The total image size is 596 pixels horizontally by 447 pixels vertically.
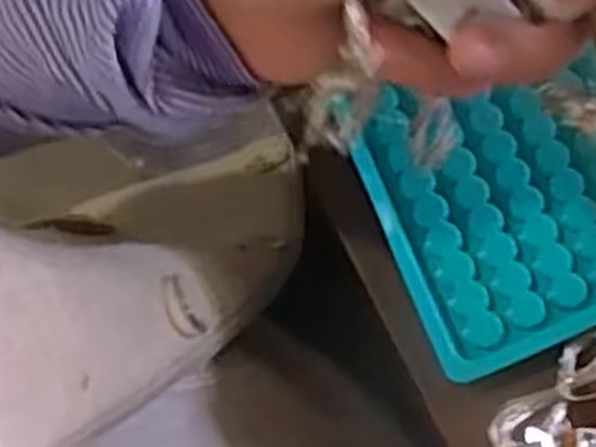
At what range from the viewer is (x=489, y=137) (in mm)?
345

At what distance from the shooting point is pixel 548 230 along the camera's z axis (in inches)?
13.08

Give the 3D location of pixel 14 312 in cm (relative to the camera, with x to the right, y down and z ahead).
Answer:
(-7.0, 2.3, 28.2)

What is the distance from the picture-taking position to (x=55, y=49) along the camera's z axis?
27.9 cm

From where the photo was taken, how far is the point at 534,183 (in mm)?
338

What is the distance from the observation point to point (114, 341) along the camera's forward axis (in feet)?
1.00

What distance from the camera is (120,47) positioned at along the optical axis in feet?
0.87

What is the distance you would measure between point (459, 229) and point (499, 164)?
0.03m

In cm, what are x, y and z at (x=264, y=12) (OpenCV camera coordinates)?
(-0.7, -5.6, 26.7)

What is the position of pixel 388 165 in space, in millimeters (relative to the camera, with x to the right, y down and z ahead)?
(33, -20, 351)

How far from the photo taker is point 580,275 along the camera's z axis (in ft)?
1.07

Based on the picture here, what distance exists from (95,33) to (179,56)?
2.3cm

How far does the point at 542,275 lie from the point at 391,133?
0.07 meters

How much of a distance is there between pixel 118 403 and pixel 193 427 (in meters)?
0.05

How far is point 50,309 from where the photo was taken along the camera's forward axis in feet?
0.95

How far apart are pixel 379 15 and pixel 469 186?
9.4 cm

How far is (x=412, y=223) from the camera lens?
0.35 m
